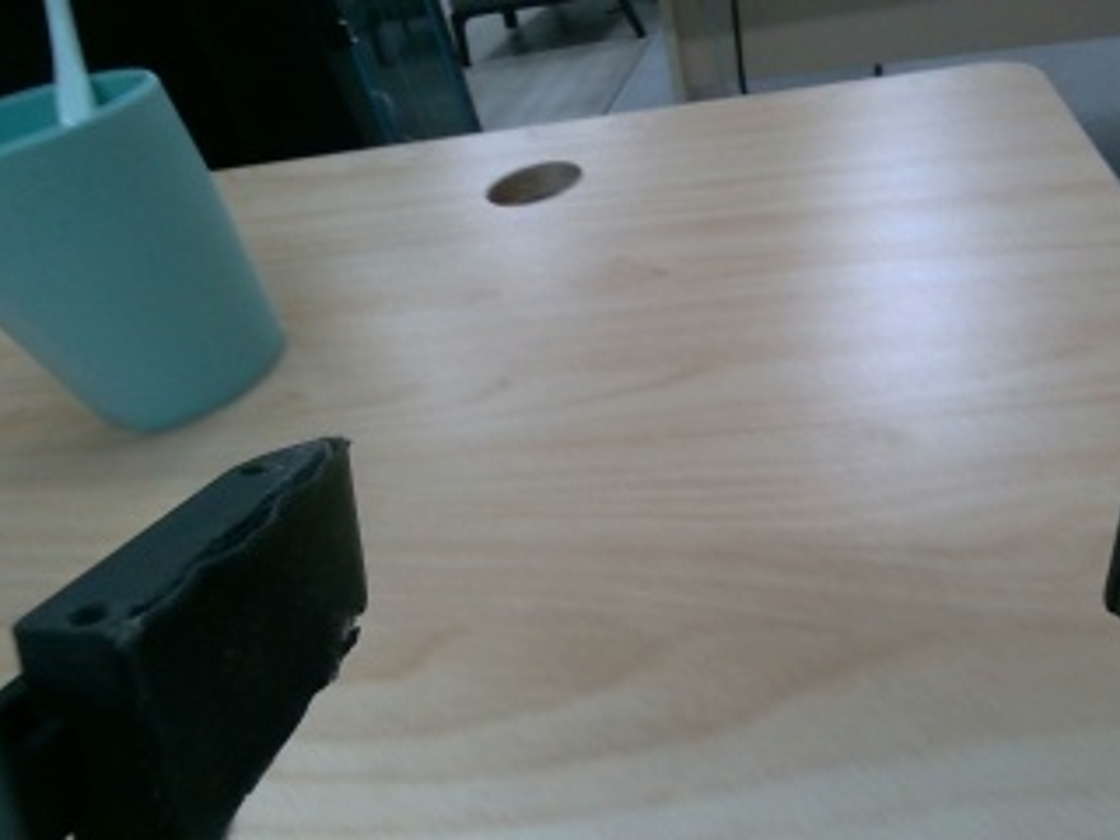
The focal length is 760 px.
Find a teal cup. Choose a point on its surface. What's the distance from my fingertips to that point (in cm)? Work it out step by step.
Where the fingertips would meet: pixel (730, 463), depth: about 11.2 cm
Teal cup: pixel (85, 246), depth: about 22.3 cm
Ahead = object depth - fingertip depth = 22.3 - 11.2 = 11.1 cm
Right of the fingertips: about -18.2 cm
Down from the fingertips: about -5.7 cm
Total distance = sqrt(ahead^2 + right^2 + down^2) = sqrt(11.1^2 + (-18.2)^2 + (-5.7)^2) = 22.1 cm
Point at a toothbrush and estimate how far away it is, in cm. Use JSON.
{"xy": [71, 78], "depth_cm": 24.7}
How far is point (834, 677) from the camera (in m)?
0.154
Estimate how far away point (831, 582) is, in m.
0.172
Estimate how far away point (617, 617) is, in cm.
17.5
